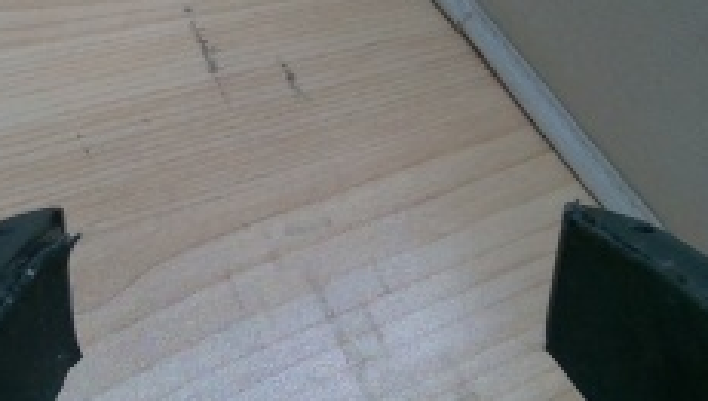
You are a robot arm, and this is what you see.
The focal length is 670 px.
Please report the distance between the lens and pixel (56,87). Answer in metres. 0.181 metres
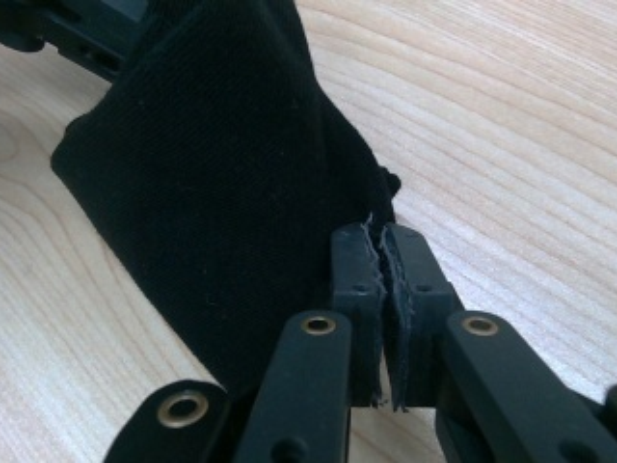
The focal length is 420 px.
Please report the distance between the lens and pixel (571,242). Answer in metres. 0.115 metres
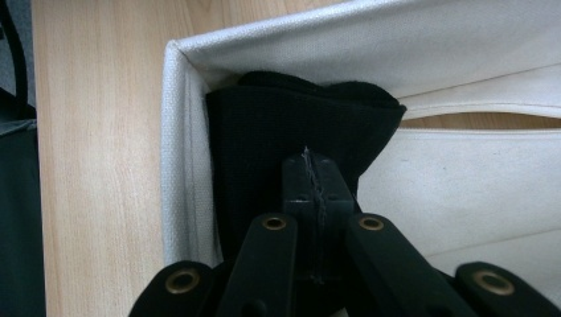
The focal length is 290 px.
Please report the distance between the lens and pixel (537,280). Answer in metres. 0.151 metres
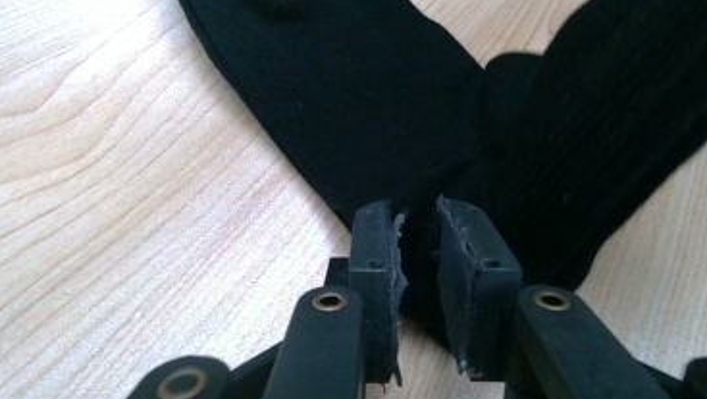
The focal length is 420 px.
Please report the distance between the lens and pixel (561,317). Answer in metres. 0.064 metres
